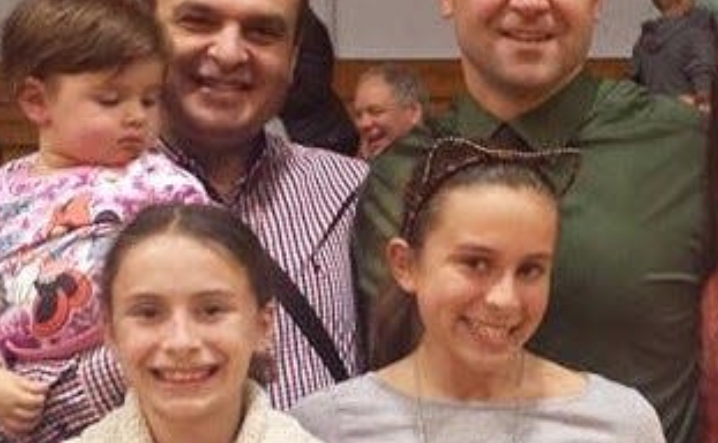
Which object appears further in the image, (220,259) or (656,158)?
(656,158)

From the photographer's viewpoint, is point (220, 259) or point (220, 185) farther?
point (220, 185)

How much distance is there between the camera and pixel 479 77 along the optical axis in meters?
3.05

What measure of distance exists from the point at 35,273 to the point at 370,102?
14.0 ft

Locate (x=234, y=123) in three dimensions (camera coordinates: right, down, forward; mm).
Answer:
(-202, -159, 3098)

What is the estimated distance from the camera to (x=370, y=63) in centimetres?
1060

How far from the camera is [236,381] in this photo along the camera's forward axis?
2525 mm

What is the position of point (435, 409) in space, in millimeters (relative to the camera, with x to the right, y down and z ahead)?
(107, 267, 2642)

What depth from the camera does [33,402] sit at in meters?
2.63

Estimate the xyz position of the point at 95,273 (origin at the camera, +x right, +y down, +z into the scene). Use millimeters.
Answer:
(-374, 75, 2713)

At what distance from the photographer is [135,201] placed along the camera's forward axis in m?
2.84

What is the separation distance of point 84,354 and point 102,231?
0.18 m

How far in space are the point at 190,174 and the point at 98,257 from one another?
36 cm

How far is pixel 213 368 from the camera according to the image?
8.20 feet

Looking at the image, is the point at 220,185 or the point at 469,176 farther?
the point at 220,185

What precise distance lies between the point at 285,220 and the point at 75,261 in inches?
17.1

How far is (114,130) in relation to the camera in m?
2.89

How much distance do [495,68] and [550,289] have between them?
385mm

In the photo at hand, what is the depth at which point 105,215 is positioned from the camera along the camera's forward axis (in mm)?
2808

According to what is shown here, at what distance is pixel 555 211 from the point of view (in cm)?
266

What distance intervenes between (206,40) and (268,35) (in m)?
0.11
